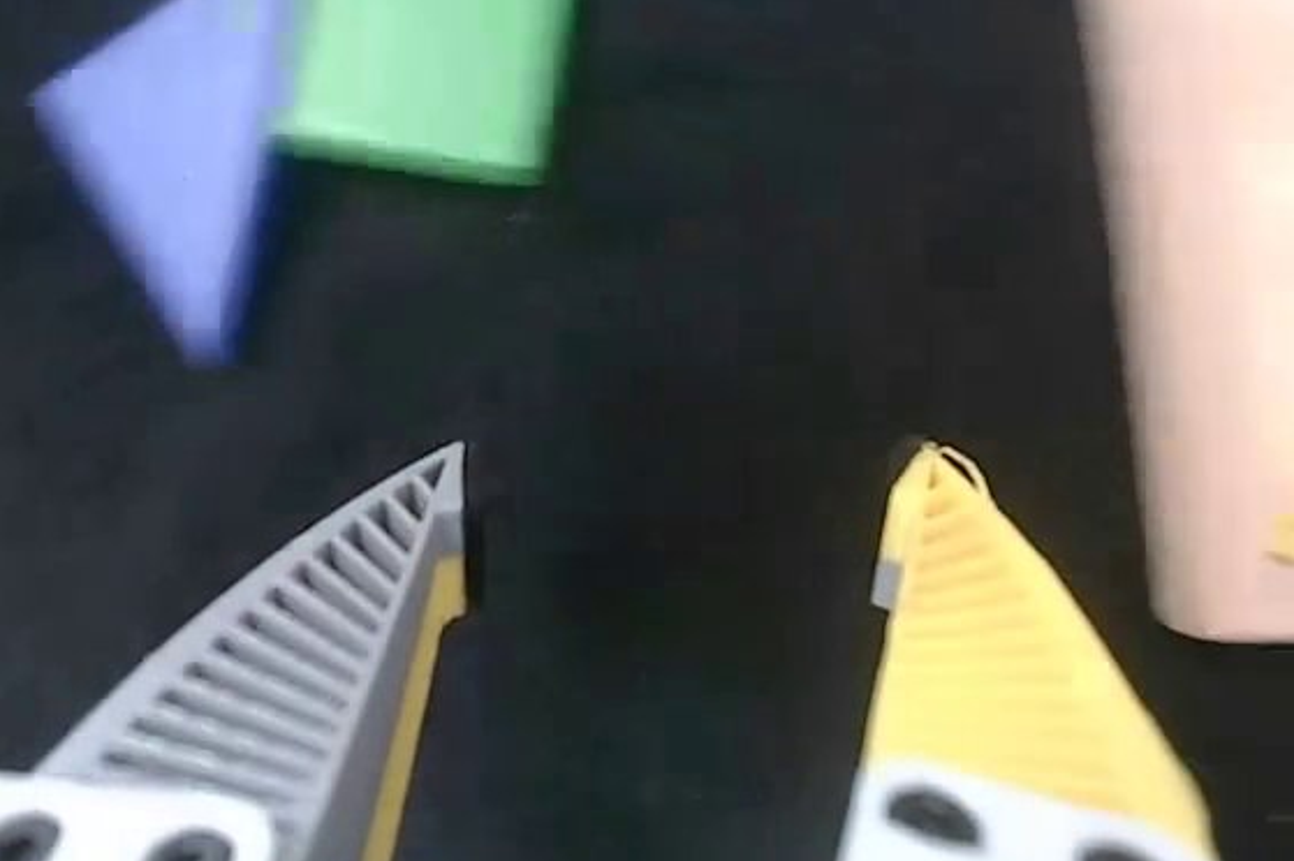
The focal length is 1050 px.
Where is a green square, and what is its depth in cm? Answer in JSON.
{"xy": [427, 40], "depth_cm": 15.2}
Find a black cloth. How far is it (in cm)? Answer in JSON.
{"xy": [739, 237], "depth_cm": 15.5}
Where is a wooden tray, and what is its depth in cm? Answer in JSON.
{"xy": [1190, 190], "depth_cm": 14.8}
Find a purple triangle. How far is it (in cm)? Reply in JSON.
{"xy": [172, 156], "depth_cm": 15.7}
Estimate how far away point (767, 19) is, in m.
0.157
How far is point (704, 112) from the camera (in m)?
0.157
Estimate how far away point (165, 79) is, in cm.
15.7
